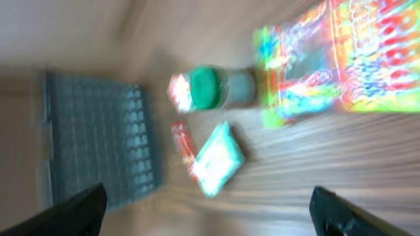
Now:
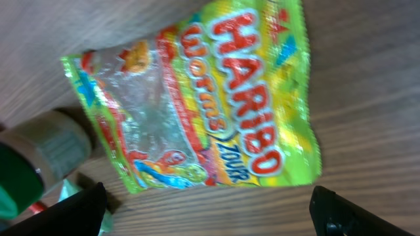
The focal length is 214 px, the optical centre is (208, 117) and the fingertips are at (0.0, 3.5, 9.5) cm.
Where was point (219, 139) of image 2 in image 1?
[363, 55]
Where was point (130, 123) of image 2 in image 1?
[294, 62]
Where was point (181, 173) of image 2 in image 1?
[323, 92]
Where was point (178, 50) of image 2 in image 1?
out of view
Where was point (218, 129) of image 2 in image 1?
[364, 46]
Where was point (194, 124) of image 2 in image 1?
[344, 46]
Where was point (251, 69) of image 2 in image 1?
out of view
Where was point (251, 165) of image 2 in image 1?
[390, 76]
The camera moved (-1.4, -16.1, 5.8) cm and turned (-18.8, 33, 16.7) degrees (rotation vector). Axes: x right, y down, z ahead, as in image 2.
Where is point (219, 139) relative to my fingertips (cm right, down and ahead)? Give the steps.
In image 1: (363, 55)
Lens distortion: small
Without the rotation = (363, 55) rotated by (18.8, -33, -16.7) degrees = (199, -37)
Parallax in y = -37 - 139 = -176 px
Pixels from centre = -37 - 117 = -154 px
Depth = (focal length * move down - pixels from centre * move ahead) / parallax = (214 * (-16.1) - (-154) * 5.8) / (-176) = (-3445.4 - (-893.2)) / (-176) = -2552.2 / (-176) = 14.5 cm
Right of the camera = (x - centre x) * depth / focal length = (219 - 208) * 14.5 / 214 = 0.7 cm
Down from the camera = (y - centre y) * depth / focal length = (139 - 117) * 14.5 / 214 = 1.5 cm
Offset = (right, down, depth) - fingertips = (0.7, 1.5, 14.5) - (0.0, 3.5, 9.5) = (0.7, -2.0, 5.0) cm
Between the fingers? no
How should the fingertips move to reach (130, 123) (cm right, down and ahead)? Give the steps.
In image 1: (294, 62)
Lens distortion: small
Without the rotation = (294, 62) rotated by (18.8, -33, -16.7) degrees = (136, -27)
Parallax in y = -27 - 123 = -150 px
Pixels from centre = -27 - 117 = -144 px
Depth = (focal length * move down - pixels from centre * move ahead) / parallax = (214 * (-16.1) - (-144) * 5.8) / (-150) = (-3445.4 - (-835.2)) / (-150) = -2610.2 / (-150) = 17.4 cm
Right of the camera = (x - centre x) * depth / focal length = (130 - 208) * 17.4 / 214 = -6.3 cm
Down from the camera = (y - centre y) * depth / focal length = (123 - 117) * 17.4 / 214 = 0.5 cm
Offset = (right, down, depth) - fingertips = (-6.3, 0.5, 17.4) - (0.0, 3.5, 9.5) = (-6.3, -3.0, 7.9) cm
Between the fingers? no
